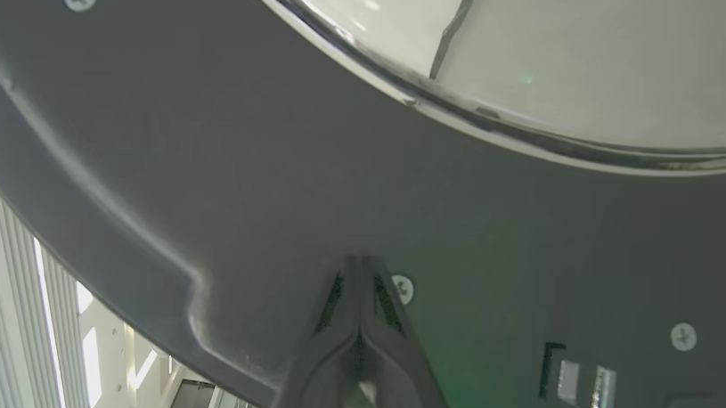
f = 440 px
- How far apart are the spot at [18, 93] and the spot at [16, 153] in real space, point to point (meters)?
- about 0.015 m
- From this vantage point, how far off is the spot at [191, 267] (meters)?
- about 0.113 m
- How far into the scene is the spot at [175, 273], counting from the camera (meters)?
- about 0.113 m
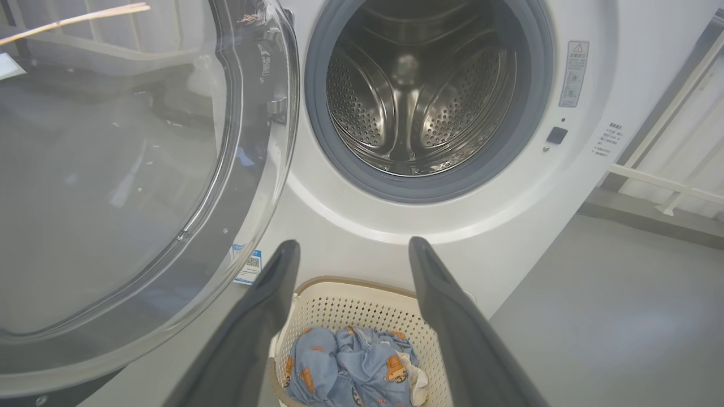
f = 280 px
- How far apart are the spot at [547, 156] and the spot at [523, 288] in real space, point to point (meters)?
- about 0.503 m
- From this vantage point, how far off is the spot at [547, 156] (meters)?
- about 0.400 m
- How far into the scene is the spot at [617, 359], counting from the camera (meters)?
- about 0.624 m
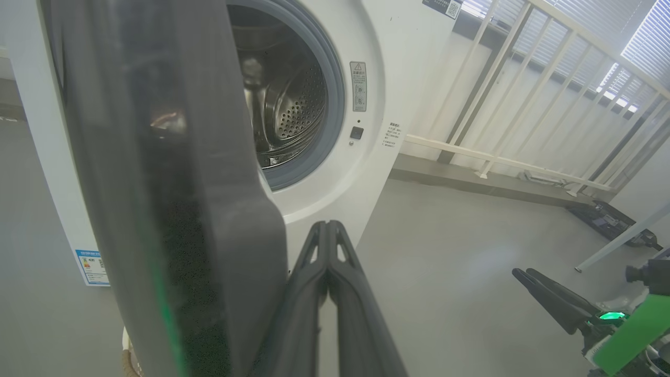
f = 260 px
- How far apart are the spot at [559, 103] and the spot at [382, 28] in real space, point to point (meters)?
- about 1.903 m
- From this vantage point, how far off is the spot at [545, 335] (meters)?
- about 0.799 m
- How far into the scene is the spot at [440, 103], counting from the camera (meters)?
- about 1.444 m
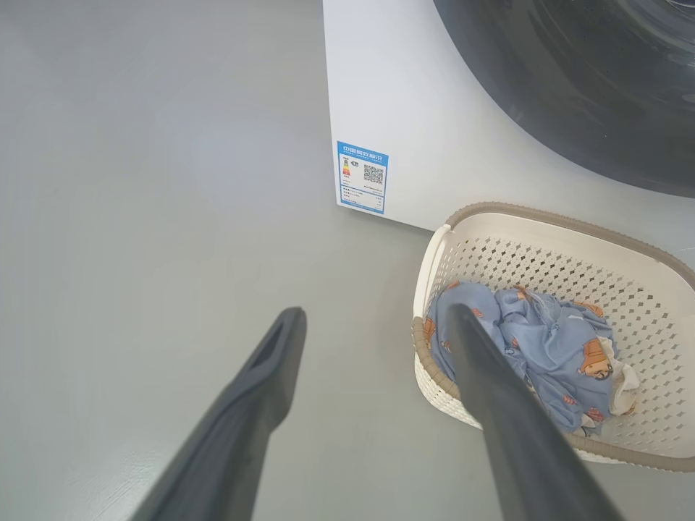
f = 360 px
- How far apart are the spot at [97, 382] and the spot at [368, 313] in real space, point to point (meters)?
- about 0.311 m
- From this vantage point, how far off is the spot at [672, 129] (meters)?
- about 0.239 m
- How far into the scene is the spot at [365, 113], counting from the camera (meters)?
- about 0.383 m
